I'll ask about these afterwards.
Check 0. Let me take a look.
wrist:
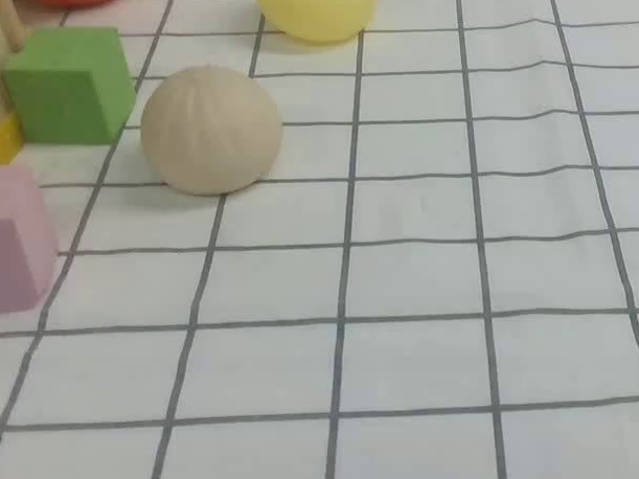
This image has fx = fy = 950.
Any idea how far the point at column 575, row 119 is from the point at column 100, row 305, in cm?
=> around 20.1 cm
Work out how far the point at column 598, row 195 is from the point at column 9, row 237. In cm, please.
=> around 20.3 cm
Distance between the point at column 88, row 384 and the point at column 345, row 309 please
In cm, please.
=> around 8.2 cm
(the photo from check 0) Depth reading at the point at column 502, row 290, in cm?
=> around 31.4 cm
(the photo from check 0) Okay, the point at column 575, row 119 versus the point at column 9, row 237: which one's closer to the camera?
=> the point at column 9, row 237
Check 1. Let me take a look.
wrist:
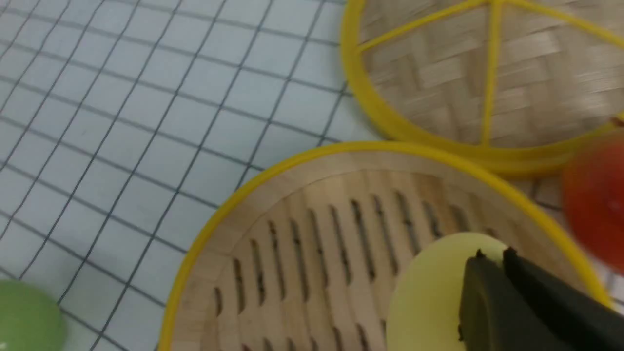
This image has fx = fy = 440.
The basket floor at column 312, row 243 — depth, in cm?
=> around 27.8 cm
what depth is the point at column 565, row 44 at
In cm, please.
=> around 26.9 cm
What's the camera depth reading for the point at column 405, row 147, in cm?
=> around 24.1 cm
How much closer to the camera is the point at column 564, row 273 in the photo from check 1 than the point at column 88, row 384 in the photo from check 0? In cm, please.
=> 9.8 cm
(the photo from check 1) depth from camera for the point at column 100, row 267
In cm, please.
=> around 35.1 cm
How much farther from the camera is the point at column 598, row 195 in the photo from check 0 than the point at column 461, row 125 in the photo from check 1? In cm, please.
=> 6.8 cm
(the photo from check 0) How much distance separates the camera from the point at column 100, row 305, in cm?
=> around 33.0 cm
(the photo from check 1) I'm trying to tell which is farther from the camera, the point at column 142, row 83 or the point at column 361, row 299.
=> the point at column 142, row 83
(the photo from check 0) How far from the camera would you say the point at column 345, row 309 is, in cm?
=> around 31.6 cm
